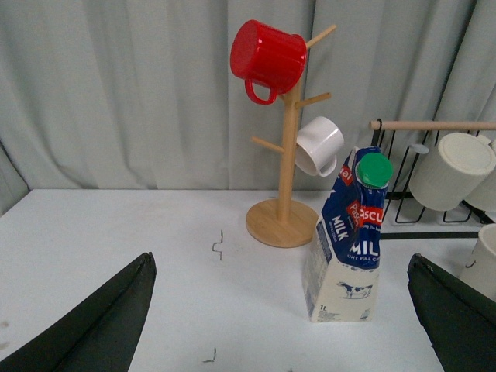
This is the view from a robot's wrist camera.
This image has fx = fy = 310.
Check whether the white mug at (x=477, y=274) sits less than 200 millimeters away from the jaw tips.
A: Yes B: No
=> B
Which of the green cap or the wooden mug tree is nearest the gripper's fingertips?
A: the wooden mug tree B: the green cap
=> B
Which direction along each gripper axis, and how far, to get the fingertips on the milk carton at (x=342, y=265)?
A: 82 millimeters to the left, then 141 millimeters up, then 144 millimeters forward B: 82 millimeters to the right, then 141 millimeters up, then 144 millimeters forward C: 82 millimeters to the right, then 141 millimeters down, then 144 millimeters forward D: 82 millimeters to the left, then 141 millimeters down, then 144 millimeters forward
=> C
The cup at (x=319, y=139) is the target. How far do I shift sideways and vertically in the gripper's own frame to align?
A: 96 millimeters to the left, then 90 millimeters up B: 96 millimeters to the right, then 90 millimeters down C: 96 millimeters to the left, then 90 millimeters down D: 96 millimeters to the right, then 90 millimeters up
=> B
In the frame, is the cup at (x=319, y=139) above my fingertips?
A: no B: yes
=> B
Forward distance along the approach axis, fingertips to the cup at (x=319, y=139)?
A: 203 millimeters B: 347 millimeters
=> B
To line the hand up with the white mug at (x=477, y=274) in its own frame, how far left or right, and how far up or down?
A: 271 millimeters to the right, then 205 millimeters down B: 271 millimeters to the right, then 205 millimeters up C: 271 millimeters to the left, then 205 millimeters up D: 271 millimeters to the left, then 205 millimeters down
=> A
